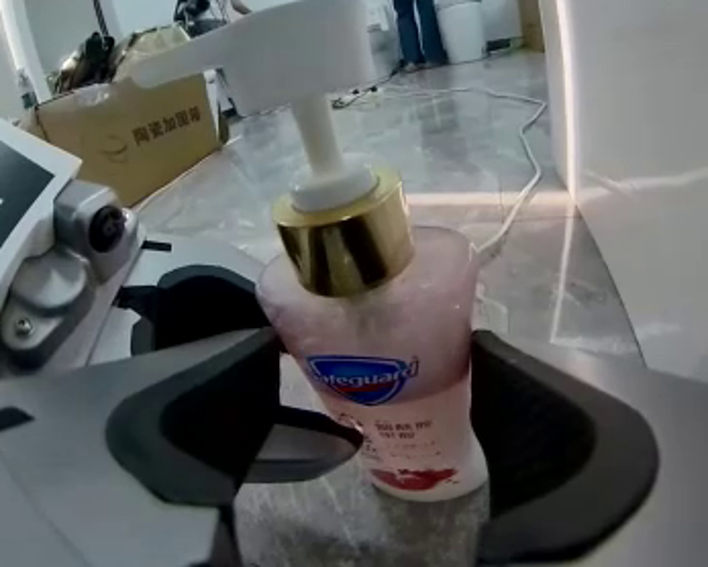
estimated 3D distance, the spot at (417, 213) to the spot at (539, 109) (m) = 0.542
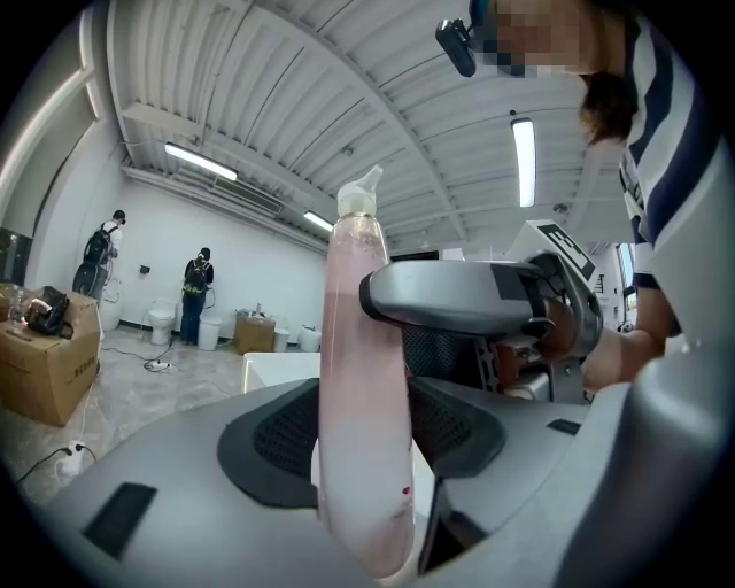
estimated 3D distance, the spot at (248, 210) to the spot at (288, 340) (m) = 2.942
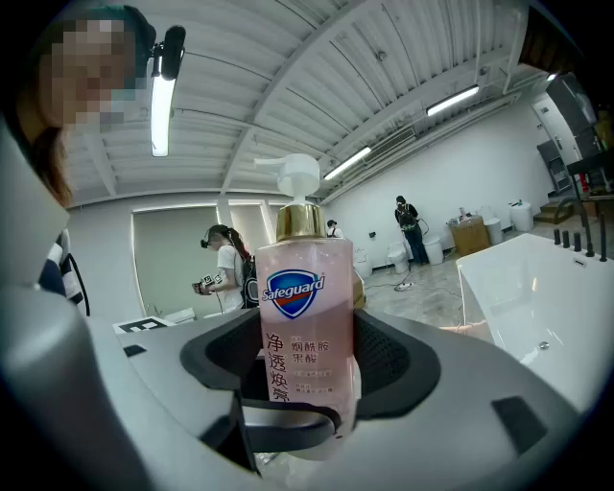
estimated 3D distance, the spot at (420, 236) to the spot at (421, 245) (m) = 0.204
